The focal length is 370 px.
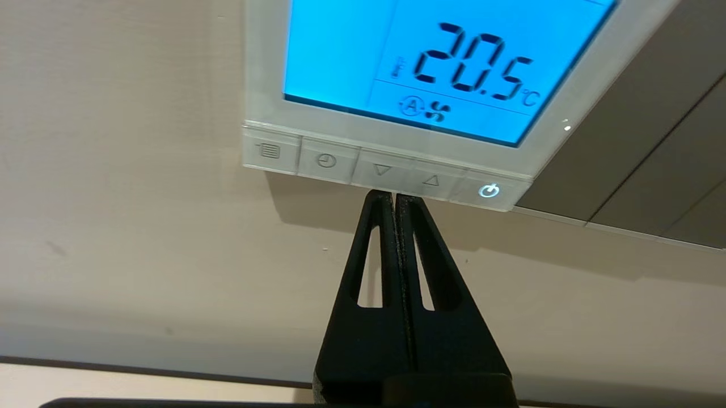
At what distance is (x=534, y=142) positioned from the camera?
0.099 metres

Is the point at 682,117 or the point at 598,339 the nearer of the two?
the point at 682,117

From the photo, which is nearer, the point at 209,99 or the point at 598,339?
the point at 209,99

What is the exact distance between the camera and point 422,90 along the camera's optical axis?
0.089 meters

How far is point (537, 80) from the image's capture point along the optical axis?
87 millimetres

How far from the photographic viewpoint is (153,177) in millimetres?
135

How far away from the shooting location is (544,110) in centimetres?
9.2

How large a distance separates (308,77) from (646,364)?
0.988 feet

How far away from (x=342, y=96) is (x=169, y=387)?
0.692 ft

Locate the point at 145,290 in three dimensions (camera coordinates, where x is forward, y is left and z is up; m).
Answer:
(0.195, 0.116, -0.043)

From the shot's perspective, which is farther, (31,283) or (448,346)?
(31,283)

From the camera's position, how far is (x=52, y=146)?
0.409 ft

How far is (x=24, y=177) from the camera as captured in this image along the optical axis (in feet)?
0.446

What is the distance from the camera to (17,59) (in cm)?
10.3

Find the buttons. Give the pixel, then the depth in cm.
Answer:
(383, 170), 10.7 cm

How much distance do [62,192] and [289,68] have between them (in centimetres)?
11.7

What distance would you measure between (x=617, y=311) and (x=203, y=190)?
0.720 feet

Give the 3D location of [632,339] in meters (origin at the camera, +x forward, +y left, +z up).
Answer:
(0.226, -0.167, -0.080)
